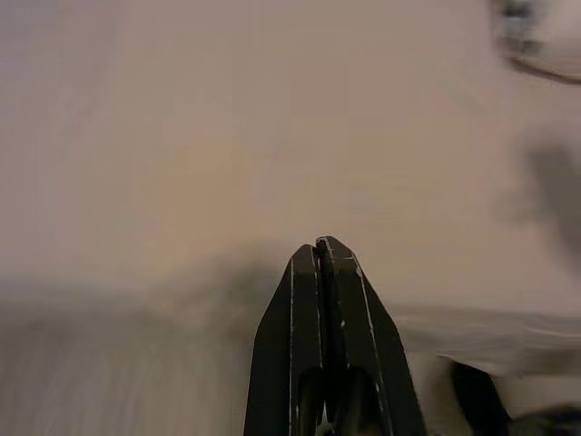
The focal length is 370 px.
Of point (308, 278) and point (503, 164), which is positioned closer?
point (308, 278)

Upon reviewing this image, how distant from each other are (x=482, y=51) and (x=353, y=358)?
1.454ft

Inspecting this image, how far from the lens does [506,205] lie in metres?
0.34

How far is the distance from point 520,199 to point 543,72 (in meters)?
0.16

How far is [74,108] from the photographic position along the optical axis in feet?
1.29

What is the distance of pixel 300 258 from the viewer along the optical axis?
94 millimetres

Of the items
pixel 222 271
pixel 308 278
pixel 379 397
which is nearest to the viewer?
pixel 379 397

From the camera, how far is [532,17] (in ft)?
1.25

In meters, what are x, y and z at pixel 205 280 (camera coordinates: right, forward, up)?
(-0.077, 0.329, -0.055)

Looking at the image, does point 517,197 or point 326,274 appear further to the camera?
point 517,197

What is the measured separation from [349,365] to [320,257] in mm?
38

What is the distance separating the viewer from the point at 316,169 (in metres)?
0.35

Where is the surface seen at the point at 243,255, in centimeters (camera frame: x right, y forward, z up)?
(-4.4, 32.8, -3.3)

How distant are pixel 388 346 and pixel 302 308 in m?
0.02

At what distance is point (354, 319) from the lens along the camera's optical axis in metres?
0.07

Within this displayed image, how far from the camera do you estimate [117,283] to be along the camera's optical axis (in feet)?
1.11

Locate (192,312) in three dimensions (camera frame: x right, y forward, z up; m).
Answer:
(-0.092, 0.340, -0.085)

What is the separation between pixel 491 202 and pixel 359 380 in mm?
330

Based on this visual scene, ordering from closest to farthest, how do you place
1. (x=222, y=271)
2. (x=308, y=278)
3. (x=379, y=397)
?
(x=379, y=397) → (x=308, y=278) → (x=222, y=271)

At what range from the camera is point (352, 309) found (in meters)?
0.07

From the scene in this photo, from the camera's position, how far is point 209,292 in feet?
1.09

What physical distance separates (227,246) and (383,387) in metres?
0.28

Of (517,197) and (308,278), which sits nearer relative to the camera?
(308,278)
